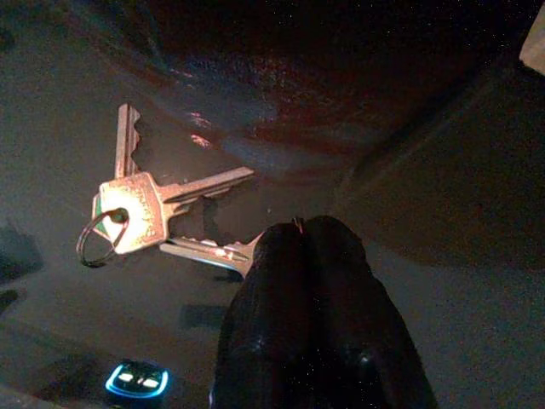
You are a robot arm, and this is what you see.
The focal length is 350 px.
For this photo, is the spot at (324, 225) or the spot at (368, 286) closer to the camera?
The spot at (368, 286)
From where this photo was taken, how far away is the spot at (253, 275)? No need to be exact.
0.08 m
Is the spot at (184, 245) nearer than 0.07 m to the camera or not?
No
How much distance separates the camera from the spot at (40, 238)? No need to be exact.
0.15 m
How far does the camera sit from the spot at (236, 301)? No need to be exact.
0.08 m
Looking at this photo, what's the depth of the spot at (319, 327)? No need to be exact.
0.06 m
How far apart are the spot at (324, 225) and the spot at (253, 275) in real space, point to point? No need to be exact.
0.02 m
Distance from the spot at (236, 301) to the spot at (319, 327)? No need to be exact.
0.03 m
